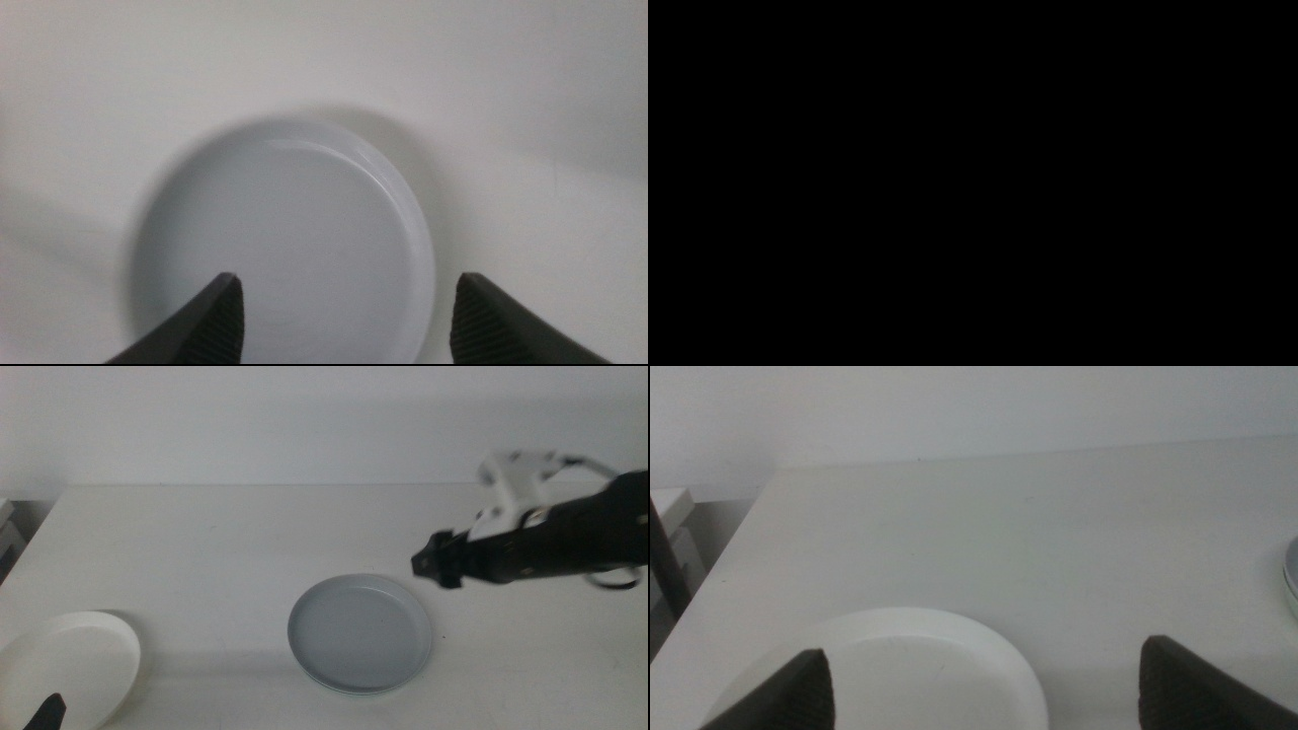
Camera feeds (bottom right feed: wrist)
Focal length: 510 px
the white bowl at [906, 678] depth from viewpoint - 31cm
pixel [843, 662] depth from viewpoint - 33cm
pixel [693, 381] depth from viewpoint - 56cm
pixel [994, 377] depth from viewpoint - 57cm
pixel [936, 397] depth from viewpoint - 58cm
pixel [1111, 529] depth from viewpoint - 46cm
